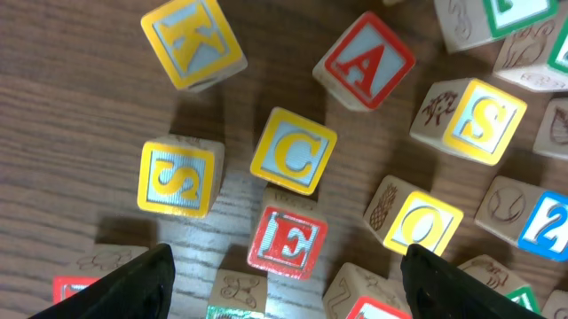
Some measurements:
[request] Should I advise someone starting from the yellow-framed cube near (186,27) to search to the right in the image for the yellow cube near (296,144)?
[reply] yes
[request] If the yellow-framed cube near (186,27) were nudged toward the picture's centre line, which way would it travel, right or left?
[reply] right
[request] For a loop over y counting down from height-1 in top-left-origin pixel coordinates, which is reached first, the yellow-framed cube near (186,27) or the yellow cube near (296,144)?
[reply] the yellow cube
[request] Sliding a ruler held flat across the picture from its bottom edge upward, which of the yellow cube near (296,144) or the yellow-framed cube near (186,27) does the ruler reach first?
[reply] the yellow cube
